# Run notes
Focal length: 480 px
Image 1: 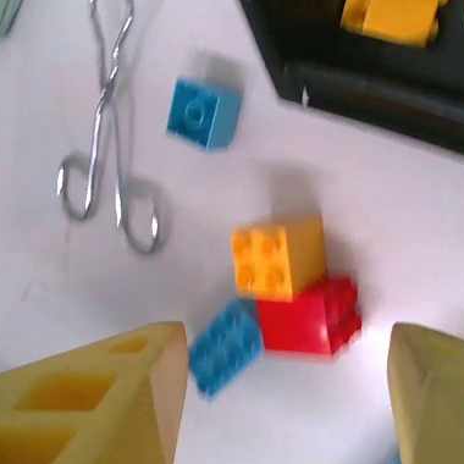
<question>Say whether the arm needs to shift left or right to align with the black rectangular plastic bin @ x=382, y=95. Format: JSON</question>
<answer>{"estimate": "right"}</answer>
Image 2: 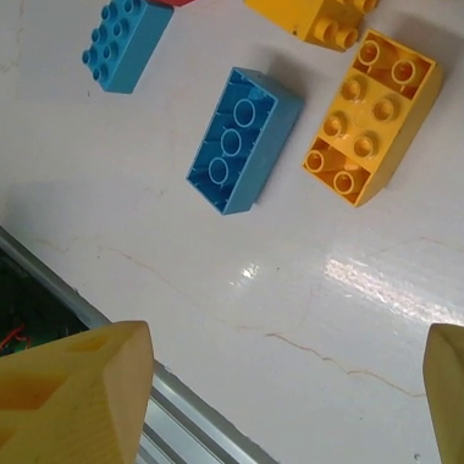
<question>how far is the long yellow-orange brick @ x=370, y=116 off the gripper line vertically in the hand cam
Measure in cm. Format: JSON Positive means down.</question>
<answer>{"down_cm": -0.9}</answer>
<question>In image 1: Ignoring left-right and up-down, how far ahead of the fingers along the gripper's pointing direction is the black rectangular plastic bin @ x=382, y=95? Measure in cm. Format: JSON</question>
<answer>{"estimate_cm": 11.0}</answer>
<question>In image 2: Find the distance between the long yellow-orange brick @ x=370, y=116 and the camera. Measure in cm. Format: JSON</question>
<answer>{"estimate_cm": 18.5}</answer>
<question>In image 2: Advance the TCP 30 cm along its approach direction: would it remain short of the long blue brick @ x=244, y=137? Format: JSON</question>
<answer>{"estimate": false}</answer>
